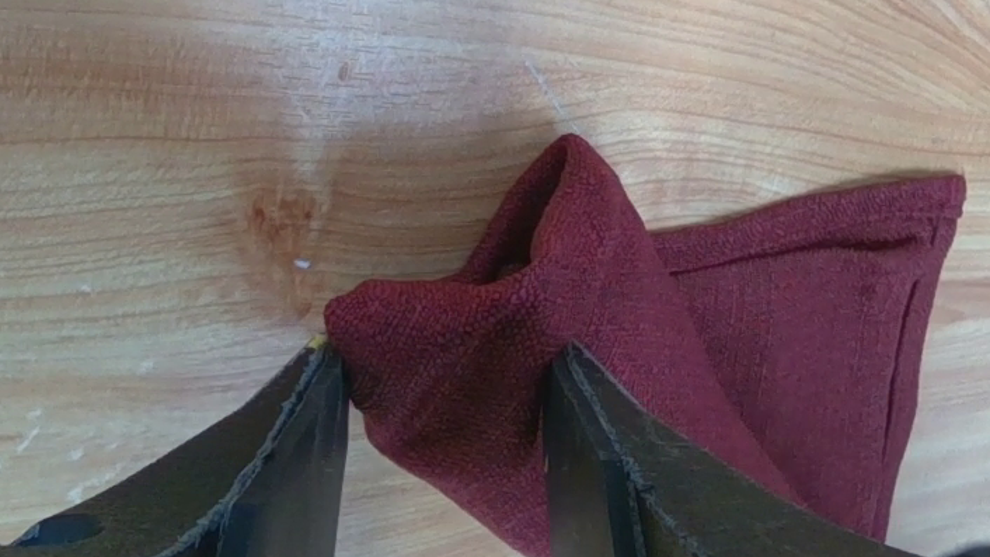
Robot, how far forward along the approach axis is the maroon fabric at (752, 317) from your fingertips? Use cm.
approx. 3.9 centimetres

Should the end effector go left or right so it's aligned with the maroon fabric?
right

